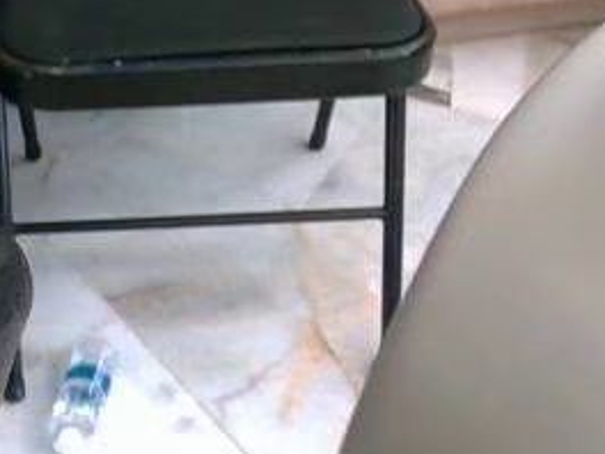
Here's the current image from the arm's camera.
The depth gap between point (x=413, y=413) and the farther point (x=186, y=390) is 35.5 inches.
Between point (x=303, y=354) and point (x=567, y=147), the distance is 38.6 inches.
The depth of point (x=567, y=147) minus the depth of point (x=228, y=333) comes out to -38.4 inches.
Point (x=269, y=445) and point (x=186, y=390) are 4.2 inches apart.
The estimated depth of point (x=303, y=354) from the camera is 41.0 inches.
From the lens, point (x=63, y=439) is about 34.9 inches away.
